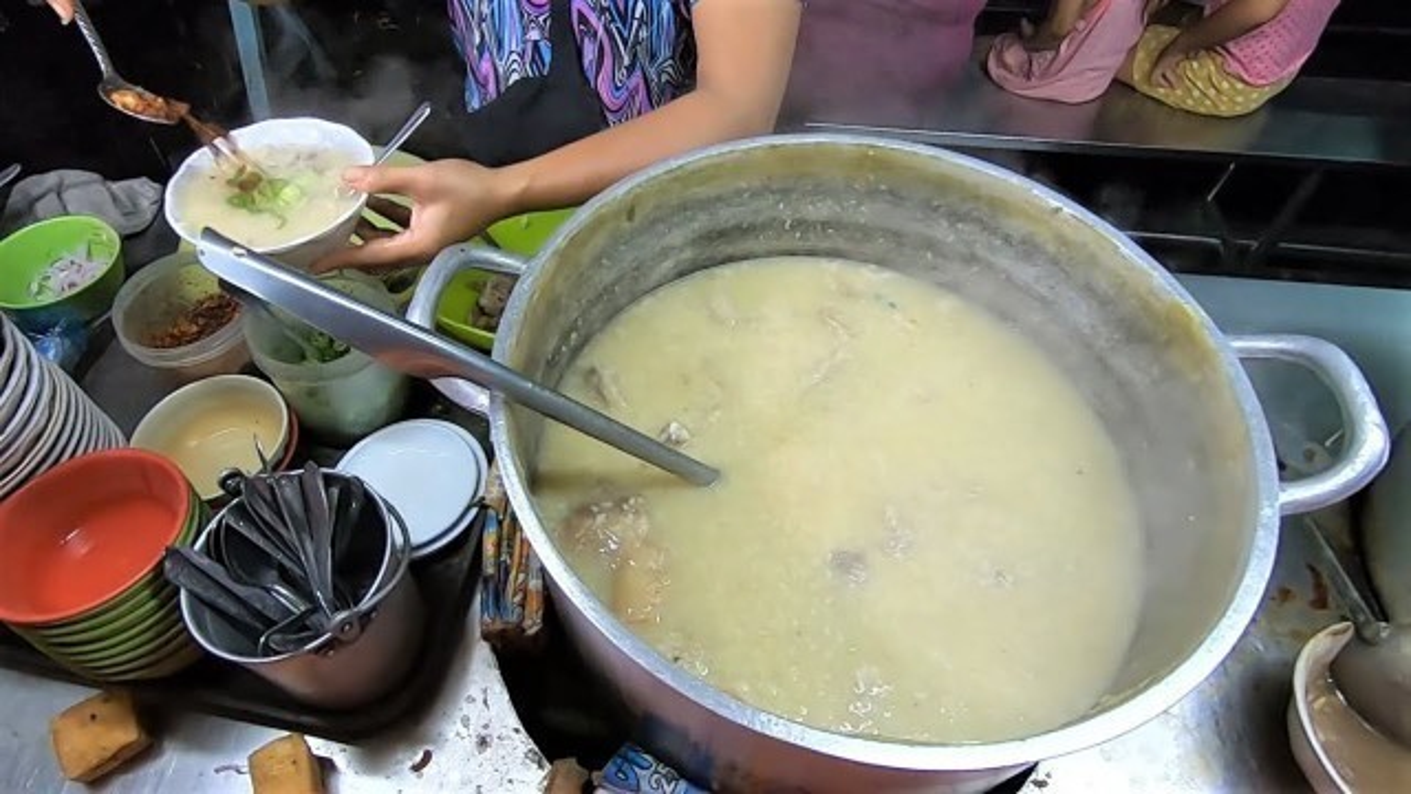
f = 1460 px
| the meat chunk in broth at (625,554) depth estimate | 0.940 m. |
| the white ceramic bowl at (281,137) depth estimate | 1.092 m. |
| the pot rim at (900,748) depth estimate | 0.721 m. |
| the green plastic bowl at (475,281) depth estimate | 1.159 m. |
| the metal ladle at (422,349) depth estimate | 0.793 m. |
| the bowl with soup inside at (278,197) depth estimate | 1.051 m. |
